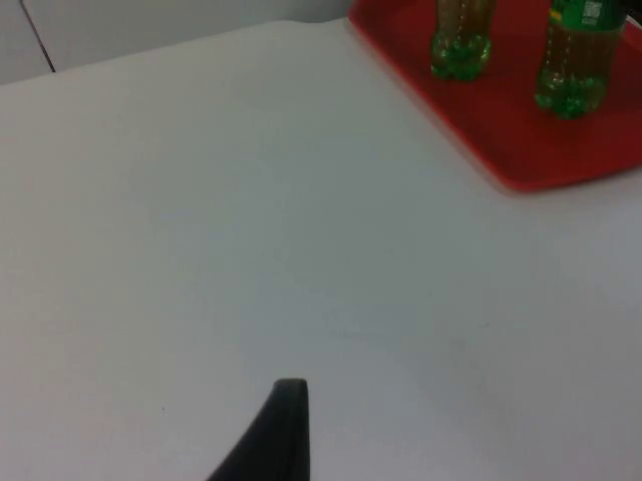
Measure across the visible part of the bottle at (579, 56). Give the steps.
True size ≈ 5.8 cm
Edge pixels: (545, 50), (611, 62)
Apparent size = √((611 - 545)² + (62 - 50)²) = 67 px
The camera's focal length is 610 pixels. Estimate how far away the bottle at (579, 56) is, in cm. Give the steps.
Depth = focal length × true size / apparent size = 610 × 5.8 / 67 = 52.8 cm
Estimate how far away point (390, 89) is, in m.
0.645
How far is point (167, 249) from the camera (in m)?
0.522
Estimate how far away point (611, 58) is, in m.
0.556
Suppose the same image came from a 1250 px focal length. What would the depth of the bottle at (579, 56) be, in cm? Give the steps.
Depth = focal length × true size / apparent size = 1250 × 5.8 / 67 = 108.2 cm
